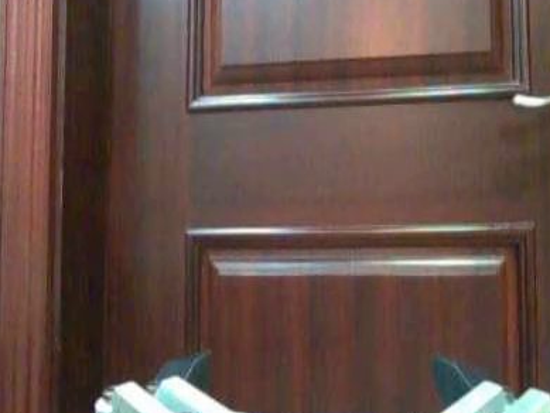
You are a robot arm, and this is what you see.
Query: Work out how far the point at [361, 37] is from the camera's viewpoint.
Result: 625 mm
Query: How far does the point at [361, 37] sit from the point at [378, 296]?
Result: 264 mm
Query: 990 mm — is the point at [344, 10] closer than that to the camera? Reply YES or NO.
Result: YES
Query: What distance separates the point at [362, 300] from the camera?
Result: 600 mm
